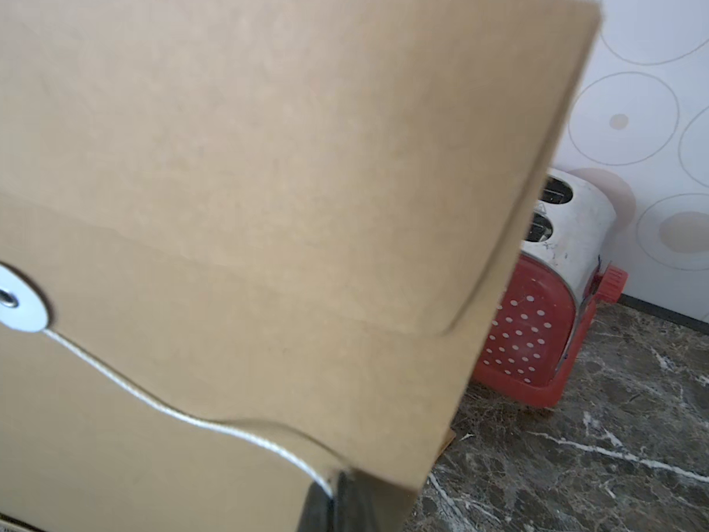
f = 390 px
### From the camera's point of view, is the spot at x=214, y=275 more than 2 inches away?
Yes

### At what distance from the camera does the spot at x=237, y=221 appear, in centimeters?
7.0 centimeters

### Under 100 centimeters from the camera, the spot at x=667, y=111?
Yes

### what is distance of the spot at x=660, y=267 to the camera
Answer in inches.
21.0 inches

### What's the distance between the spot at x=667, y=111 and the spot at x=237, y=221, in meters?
0.523 meters

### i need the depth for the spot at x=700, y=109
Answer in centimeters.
41.5 centimeters

